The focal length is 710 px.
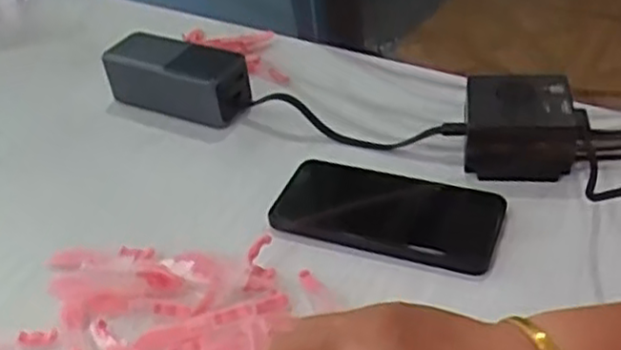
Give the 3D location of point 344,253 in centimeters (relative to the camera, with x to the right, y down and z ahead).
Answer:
(2.4, 5.4, 48.5)

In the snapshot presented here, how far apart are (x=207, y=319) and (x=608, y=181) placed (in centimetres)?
31.6

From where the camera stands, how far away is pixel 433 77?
65.5 cm

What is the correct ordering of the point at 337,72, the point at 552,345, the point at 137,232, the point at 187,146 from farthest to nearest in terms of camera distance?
1. the point at 337,72
2. the point at 187,146
3. the point at 137,232
4. the point at 552,345

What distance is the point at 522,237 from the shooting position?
488mm

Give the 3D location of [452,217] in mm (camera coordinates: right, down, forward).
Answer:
(103, 31, 510)

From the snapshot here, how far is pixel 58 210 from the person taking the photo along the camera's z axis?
0.554 meters

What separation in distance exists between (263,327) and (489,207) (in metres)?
0.196

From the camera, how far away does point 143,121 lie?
633 millimetres

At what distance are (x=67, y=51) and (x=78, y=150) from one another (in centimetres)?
20.3

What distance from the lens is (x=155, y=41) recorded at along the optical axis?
658mm

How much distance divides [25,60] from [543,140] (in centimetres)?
54.7

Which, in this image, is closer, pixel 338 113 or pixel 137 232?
pixel 137 232

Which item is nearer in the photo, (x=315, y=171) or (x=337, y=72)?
(x=315, y=171)

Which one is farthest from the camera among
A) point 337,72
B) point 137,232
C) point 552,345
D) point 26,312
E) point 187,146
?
point 337,72

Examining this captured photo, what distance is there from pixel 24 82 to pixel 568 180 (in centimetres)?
53.4

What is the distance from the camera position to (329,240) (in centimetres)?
49.1

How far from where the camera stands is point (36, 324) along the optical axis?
0.458 metres

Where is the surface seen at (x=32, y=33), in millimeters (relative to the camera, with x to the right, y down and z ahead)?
(-309, -157, 796)

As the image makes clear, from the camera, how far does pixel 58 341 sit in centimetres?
44.5

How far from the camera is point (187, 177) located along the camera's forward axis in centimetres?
56.7

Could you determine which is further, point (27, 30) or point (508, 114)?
point (27, 30)

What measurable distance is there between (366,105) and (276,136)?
0.530 ft
